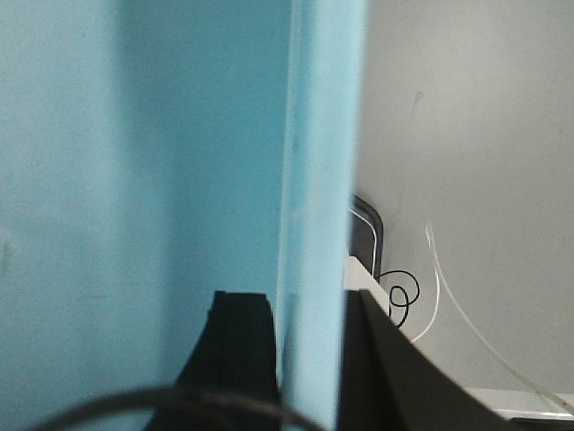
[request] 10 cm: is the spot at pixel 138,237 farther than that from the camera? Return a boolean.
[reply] True
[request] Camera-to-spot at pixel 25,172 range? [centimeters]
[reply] 20.5 cm
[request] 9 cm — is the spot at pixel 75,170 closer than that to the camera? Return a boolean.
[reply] False
